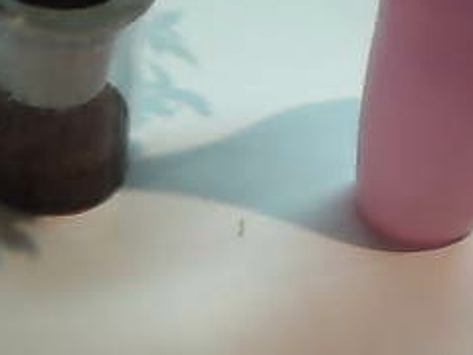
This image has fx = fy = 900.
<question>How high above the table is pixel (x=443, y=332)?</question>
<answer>0.0 in</answer>
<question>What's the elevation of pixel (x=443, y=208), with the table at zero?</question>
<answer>1.8 in</answer>
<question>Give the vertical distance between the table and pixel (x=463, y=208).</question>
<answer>1.9 in</answer>
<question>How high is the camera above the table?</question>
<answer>16.6 in</answer>
